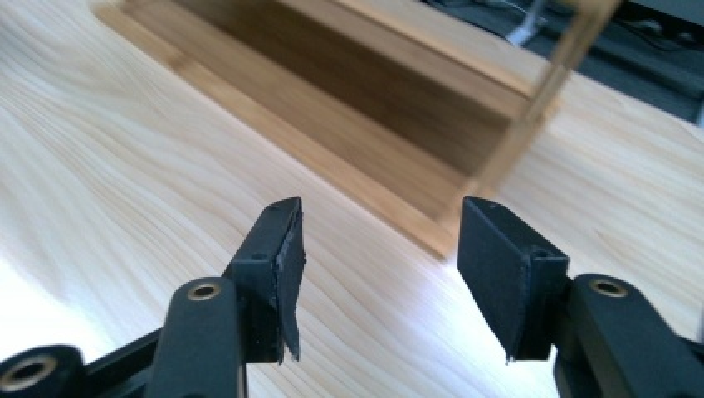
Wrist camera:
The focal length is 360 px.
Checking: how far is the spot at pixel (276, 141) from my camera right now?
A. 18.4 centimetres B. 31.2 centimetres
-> B.
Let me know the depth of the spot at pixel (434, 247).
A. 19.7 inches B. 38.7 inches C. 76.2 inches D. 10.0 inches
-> D.
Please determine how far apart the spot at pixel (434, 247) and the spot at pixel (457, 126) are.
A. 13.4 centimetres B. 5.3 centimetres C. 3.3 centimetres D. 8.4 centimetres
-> A.
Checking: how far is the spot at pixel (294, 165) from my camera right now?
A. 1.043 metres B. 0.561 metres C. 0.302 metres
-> C.
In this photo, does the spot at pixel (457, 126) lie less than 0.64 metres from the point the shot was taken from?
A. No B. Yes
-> B.
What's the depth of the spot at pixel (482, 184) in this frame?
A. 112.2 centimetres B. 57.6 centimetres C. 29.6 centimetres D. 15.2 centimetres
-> C.
